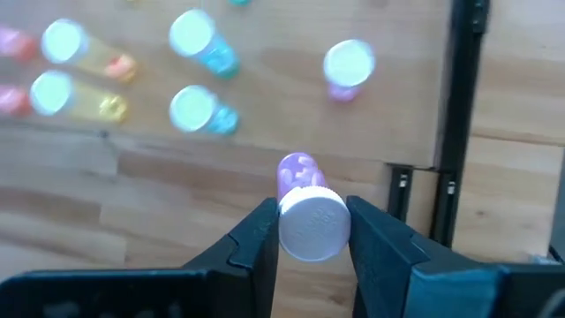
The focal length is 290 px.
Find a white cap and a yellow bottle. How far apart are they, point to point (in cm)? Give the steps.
White cap: at (314, 220), depth ≈ 9.7 cm
Yellow bottle: at (65, 97), depth ≈ 18.6 cm
Difference across the image ≈ 16.7 cm
Depth difference = 18.6 − 9.7 = 8.9 cm
Total distance = √(difference across the image² + depth difference²) = √(16.7² + 8.9²) = 18.9 cm
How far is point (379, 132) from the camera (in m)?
0.220
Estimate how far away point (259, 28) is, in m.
0.234
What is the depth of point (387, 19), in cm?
22.0
